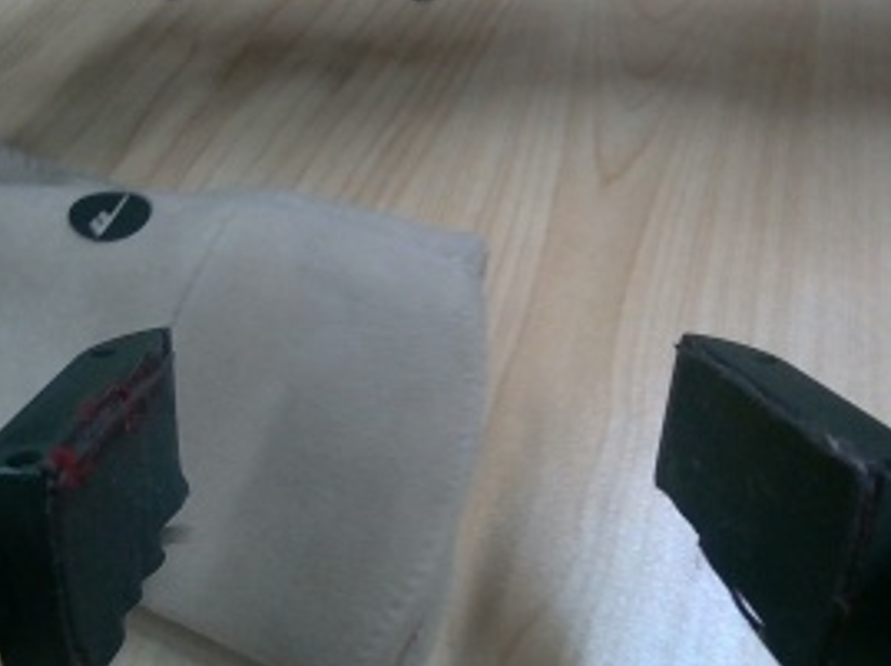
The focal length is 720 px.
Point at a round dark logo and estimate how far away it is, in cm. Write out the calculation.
Position in the image: (107, 213)
Endpoints: (71, 217), (147, 217)
Size in the image = 147 − 71 = 76 px
Real size ≈ 1.4 cm
Distance from the camera = focal length × real size ÷ size in the image = 720 × 1.4 ÷ 76 = 13.3 cm
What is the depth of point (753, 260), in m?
0.169
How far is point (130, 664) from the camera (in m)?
0.122
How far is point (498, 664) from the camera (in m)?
0.121
